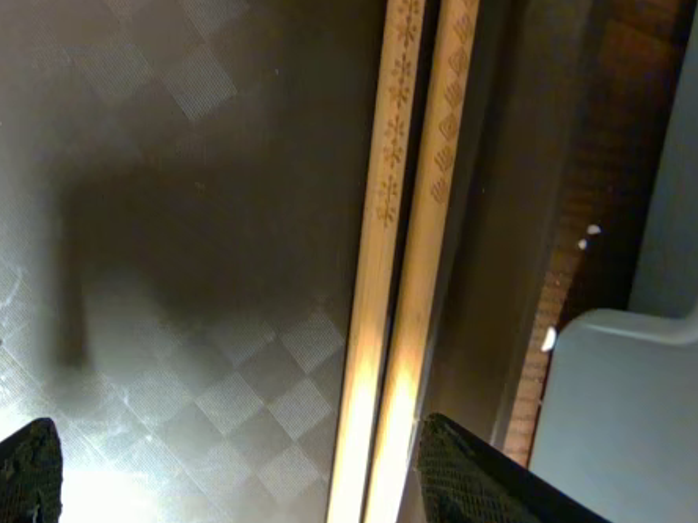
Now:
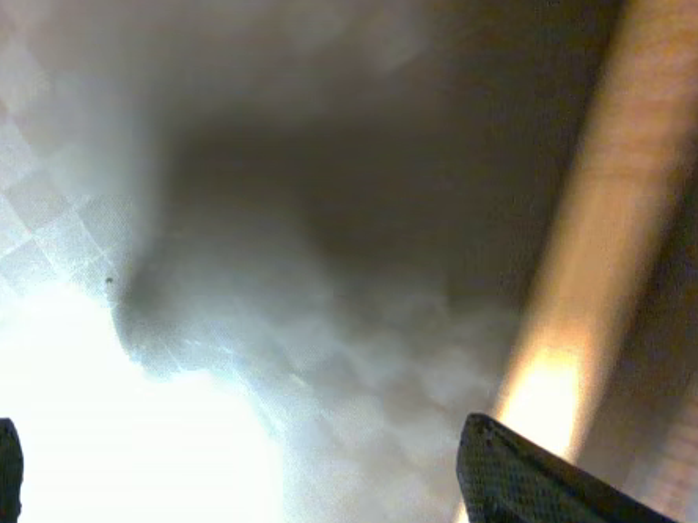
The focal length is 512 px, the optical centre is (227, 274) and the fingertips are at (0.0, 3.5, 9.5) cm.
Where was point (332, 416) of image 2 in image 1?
[195, 473]
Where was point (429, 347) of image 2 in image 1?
[275, 385]
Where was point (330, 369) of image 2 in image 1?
[183, 423]
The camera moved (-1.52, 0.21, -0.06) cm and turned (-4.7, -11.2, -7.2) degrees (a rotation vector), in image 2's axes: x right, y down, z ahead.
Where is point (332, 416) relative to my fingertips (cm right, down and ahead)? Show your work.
Same point in image 1: (195, 473)
Lens distortion: small
Without the rotation = (195, 473) rotated by (4.7, 11.2, 7.2) degrees = (273, 427)
Shift in x = 273 - 332 = -59 px
Pixels from centre = 273 - 227 = 46 px
Depth = (focal length * move right - pixels from centre * move ahead) / shift = (512 * (-1.52) - 46 * (-0.06)) / (-59) = (-778.24 - (-2.76)) / (-59) = -775.48 / (-59) = 13.1 cm
Right of the camera = (x - centre x) * depth / focal length = (332 - 227) * 13.1 / 512 = 2.7 cm
Down from the camera = (y - centre y) * depth / focal length = (416 - 274) * 13.1 / 512 = 3.6 cm
Offset = (right, down, depth) - fingertips = (2.7, 3.6, 13.1) - (0.0, 3.5, 9.5) = (2.7, 0.1, 3.6) cm
Between the fingers? no
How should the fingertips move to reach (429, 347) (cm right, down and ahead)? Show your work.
Same point in image 1: (275, 385)
Lens distortion: small
Without the rotation = (275, 385) rotated by (4.7, 11.2, 7.2) degrees = (365, 356)
Shift in x = 365 - 429 = -64 px
Pixels from centre = 365 - 227 = 138 px
Depth = (focal length * move right - pixels from centre * move ahead) / shift = (512 * (-1.52) - 138 * (-0.06)) / (-64) = (-778.24 - (-8.28)) / (-64) = -769.96 / (-64) = 12.0 cm
Right of the camera = (x - centre x) * depth / focal length = (429 - 227) * 12.0 / 512 = 4.7 cm
Down from the camera = (y - centre y) * depth / focal length = (347 - 274) * 12.0 / 512 = 1.7 cm
Offset = (right, down, depth) - fingertips = (4.7, 1.7, 12.0) - (0.0, 3.5, 9.5) = (4.7, -1.8, 2.5) cm
Between the fingers? no
